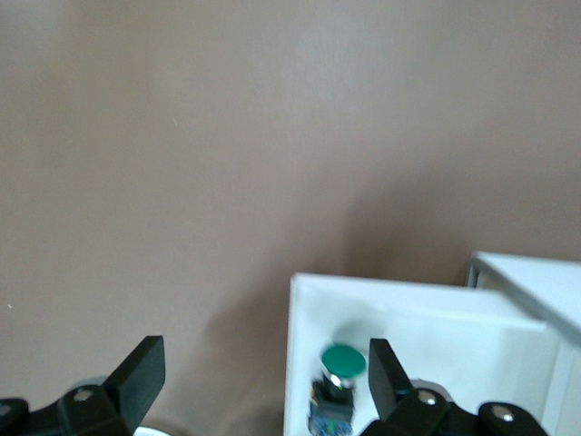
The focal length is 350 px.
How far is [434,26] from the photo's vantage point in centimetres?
31.7

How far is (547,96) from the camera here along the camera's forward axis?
12.55 inches

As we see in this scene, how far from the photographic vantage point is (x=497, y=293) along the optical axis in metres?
0.28

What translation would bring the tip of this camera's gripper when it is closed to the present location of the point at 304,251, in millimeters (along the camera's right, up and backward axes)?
(23, 26, -213)

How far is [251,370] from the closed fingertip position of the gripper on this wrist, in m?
0.28

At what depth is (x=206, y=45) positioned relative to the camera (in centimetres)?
34.3

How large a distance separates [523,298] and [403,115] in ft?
0.62

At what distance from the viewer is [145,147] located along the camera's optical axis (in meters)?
0.37

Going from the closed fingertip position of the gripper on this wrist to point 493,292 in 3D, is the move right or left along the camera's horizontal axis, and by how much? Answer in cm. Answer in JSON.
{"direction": "right", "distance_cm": 17.4}

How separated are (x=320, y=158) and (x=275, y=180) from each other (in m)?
0.05

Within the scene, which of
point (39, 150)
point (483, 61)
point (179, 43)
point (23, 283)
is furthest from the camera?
point (23, 283)

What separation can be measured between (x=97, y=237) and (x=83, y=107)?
14.3 cm

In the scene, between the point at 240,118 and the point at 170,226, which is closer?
the point at 240,118

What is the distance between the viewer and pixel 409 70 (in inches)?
12.89

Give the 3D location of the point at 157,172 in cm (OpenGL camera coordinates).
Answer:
(-14.5, 5.1, -37.7)

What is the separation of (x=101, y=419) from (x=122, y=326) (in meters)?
0.37

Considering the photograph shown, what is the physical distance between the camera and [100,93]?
0.36m

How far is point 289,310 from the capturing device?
15.46 inches

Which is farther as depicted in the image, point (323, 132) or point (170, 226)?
point (170, 226)

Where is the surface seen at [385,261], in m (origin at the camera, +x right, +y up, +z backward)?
(0.097, -0.044, -0.369)

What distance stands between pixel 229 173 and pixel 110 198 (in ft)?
0.46

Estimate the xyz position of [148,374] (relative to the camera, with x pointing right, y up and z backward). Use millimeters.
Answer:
(-55, -60, -134)

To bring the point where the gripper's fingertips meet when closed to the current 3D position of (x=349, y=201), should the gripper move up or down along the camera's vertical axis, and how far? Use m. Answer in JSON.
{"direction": "up", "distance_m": 0.078}

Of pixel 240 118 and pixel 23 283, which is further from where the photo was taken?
pixel 23 283

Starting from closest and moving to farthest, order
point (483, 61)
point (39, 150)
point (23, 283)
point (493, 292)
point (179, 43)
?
point (493, 292) < point (483, 61) < point (179, 43) < point (39, 150) < point (23, 283)

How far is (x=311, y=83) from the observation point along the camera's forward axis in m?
0.34

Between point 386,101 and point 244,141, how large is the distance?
145mm
